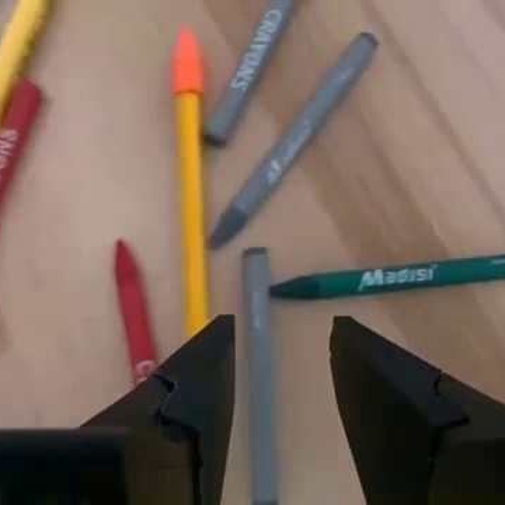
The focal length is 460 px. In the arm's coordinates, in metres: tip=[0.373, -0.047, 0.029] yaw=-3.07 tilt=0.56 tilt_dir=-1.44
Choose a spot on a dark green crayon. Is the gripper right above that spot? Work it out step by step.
Dark green crayon: pixel (352, 282)
Spot straight below the gripper: (283, 336)
Offset right in the image: about 0.021 m
Offset up in the image: about 0.016 m
Image right, in the arm's axes = (cos(yaw), sin(yaw)) = (cos(-3.07), sin(-3.07)) = (-0.997, -0.072)
Image up, in the arm's axes = (-sin(yaw), cos(yaw)) = (0.072, -0.997)
Move = offset right * image right + offset up * image up = 0.021 * (-0.997, -0.072) + 0.016 * (0.072, -0.997) = (-0.020, -0.017) m
Target = tip + move = (0.373, -0.047) + (-0.020, -0.017) = (0.353, -0.064) m
Distance to move = sqrt((-0.020)^2 + (-0.017)^2) = 0.026 m
Lined up (within 0.02 m)? 0.026 >= 0.02, so no
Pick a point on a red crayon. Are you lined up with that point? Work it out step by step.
Red crayon: pixel (10, 139)
Spot straight below the gripper: (283, 336)
Offset right in the image: about -0.090 m
Offset up in the image: about 0.064 m
Image right, in the arm's axes = (cos(yaw), sin(yaw)) = (cos(-3.07), sin(-3.07)) = (-0.997, -0.072)
Image up, in the arm's axes = (-sin(yaw), cos(yaw)) = (0.072, -0.997)
Move = offset right * image right + offset up * image up = -0.090 * (-0.997, -0.072) + 0.064 * (0.072, -0.997) = (0.094, -0.057) m
Target = tip + move = (0.373, -0.047) + (0.094, -0.057) = (0.467, -0.104) m
Distance to move = sqrt(0.094^2 + (-0.057)^2) = 0.110 m
Lined up (within 0.02 m)? 0.110 >= 0.02, so no
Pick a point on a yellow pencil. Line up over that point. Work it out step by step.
Yellow pencil: pixel (187, 58)
Spot straight below the gripper: (283, 336)
Offset right in the image: about -0.031 m
Offset up in the image: about 0.090 m
Image right, in the arm's axes = (cos(yaw), sin(yaw)) = (cos(-3.07), sin(-3.07)) = (-0.997, -0.072)
Image up, in the arm's axes = (-sin(yaw), cos(yaw)) = (0.072, -0.997)
Move = offset right * image right + offset up * image up = -0.031 * (-0.997, -0.072) + 0.090 * (0.072, -0.997) = (0.037, -0.087) m
Target = tip + move = (0.373, -0.047) + (0.037, -0.087) = (0.410, -0.134) m
Distance to move = sqrt(0.037^2 + (-0.087)^2) = 0.095 m
Already lined up (within 0.02 m)? 0.095 >= 0.02, so no
